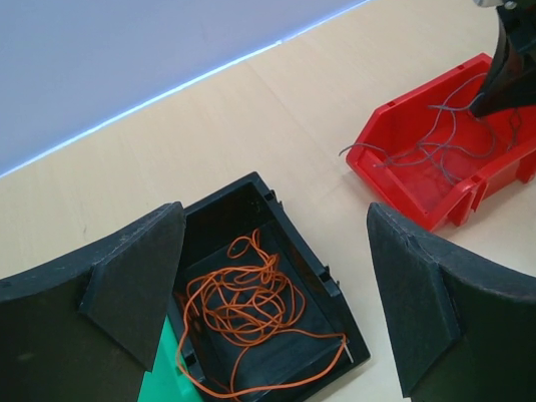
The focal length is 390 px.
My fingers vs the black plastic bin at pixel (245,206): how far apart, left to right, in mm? Roughly 36 millimeters to the left.
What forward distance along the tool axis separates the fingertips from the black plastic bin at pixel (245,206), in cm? Something like 13 centimeters.
